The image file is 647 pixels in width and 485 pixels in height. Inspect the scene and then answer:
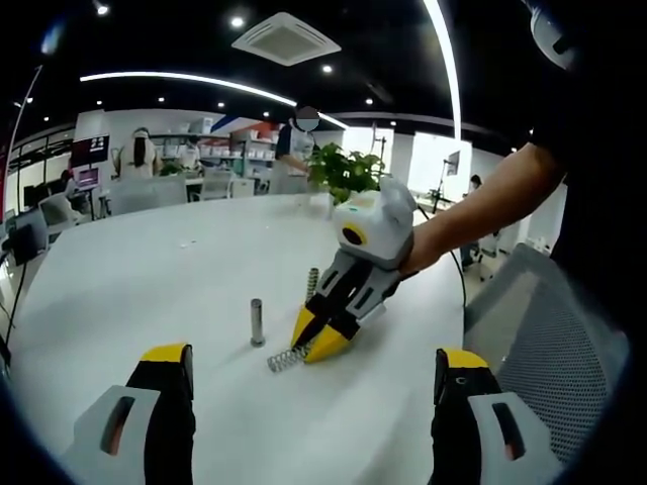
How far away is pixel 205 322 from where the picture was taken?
0.230 meters

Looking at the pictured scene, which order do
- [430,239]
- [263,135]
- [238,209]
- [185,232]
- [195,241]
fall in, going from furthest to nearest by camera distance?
[263,135]
[238,209]
[185,232]
[195,241]
[430,239]

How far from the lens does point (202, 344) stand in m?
0.198

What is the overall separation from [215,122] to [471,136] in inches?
231.03

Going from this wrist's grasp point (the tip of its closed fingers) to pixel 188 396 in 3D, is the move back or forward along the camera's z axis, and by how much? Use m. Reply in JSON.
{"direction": "back", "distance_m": 0.055}

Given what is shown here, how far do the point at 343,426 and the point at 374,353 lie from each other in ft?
0.339

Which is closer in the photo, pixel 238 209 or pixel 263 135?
pixel 238 209

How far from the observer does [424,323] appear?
27.7 cm

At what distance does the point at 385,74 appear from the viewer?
267.0cm

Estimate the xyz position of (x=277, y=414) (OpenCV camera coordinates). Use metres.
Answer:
(-0.036, 0.140, 0.138)

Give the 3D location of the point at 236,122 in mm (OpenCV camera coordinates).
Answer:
(-1993, -2996, 4128)

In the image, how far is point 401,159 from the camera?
181.59 inches

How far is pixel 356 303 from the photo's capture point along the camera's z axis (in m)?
0.208

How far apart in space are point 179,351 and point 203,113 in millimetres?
5180

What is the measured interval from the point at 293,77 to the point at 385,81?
1778 millimetres

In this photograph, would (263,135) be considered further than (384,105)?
Yes

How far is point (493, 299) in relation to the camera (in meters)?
0.279

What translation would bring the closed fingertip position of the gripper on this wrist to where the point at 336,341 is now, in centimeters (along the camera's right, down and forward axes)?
(1.2, 3.0, 7.9)

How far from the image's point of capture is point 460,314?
29.9cm

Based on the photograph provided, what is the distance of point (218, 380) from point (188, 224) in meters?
0.598

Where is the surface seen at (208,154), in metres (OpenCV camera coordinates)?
(-2.420, -2.070, 3.851)

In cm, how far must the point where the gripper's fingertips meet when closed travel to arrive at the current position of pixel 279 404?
9.3

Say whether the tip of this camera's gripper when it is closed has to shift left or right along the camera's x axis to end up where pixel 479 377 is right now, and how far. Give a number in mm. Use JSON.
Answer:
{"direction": "right", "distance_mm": 66}

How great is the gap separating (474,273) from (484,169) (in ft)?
9.154

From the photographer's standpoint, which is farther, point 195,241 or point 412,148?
point 412,148

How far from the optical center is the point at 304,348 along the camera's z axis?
0.213 meters

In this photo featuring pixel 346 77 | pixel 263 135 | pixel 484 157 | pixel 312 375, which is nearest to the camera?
pixel 312 375
